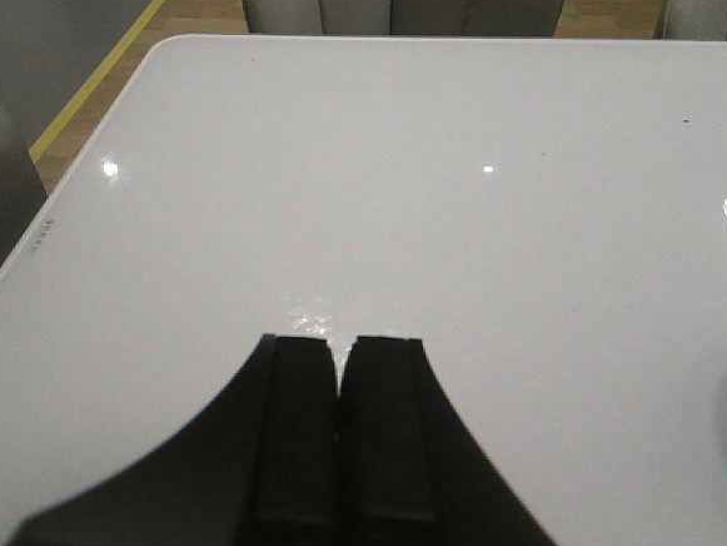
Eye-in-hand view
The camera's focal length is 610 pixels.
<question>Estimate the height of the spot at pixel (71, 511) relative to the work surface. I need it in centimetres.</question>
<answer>30.5</answer>
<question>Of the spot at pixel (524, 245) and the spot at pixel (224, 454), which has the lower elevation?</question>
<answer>spot at pixel (524, 245)</answer>
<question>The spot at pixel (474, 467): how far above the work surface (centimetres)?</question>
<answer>29.2</answer>
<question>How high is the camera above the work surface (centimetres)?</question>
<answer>36.9</answer>
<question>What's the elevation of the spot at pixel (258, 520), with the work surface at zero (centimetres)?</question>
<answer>29.8</answer>
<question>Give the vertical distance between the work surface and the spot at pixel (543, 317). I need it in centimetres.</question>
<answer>0.0</answer>
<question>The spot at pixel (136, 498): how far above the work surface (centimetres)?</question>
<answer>30.3</answer>
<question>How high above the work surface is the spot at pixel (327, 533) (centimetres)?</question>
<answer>29.8</answer>
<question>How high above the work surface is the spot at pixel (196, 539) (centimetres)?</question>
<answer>30.6</answer>
